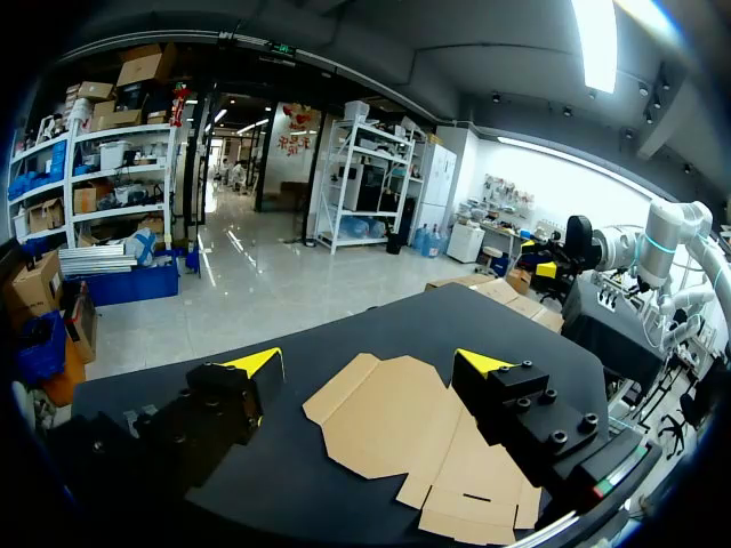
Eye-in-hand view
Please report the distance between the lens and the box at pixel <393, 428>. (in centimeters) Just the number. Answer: 29
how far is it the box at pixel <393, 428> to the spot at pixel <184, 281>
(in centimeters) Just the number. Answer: 228
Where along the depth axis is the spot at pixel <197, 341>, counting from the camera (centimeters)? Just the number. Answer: 121
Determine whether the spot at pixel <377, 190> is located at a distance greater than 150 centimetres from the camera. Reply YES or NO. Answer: YES
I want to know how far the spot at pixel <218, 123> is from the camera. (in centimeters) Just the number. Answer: 408
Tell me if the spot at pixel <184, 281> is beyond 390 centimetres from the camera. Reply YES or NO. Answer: NO
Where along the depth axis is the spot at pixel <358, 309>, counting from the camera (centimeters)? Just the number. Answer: 203
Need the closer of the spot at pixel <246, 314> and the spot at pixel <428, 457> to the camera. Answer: spot at pixel <428, 457>
